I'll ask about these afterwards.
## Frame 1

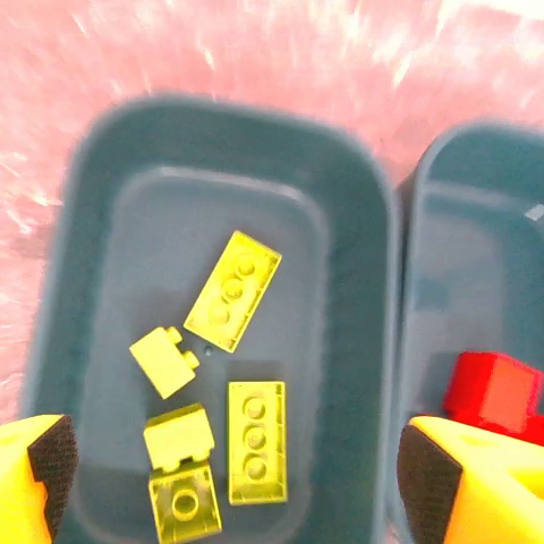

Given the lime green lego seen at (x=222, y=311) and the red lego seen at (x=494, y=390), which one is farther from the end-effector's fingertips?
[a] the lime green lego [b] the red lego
[b]

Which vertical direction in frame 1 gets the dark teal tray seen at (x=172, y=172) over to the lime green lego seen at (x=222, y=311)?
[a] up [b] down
[b]

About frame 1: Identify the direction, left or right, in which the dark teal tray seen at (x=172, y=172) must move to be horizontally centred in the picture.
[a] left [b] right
[b]

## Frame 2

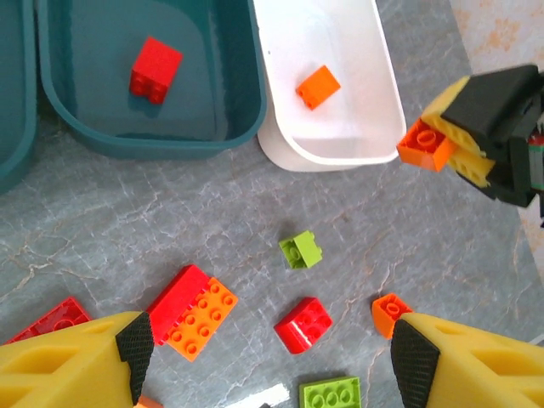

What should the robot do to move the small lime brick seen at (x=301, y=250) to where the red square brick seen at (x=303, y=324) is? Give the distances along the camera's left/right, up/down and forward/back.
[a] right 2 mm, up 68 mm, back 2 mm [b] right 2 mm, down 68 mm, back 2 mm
[b]

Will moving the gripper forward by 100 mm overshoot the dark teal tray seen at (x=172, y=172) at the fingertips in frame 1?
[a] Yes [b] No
[b]

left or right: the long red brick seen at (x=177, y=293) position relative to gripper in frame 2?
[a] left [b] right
[a]

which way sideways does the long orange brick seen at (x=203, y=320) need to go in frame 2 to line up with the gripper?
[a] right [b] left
[a]

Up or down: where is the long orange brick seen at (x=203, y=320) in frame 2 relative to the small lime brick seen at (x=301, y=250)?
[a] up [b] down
[b]

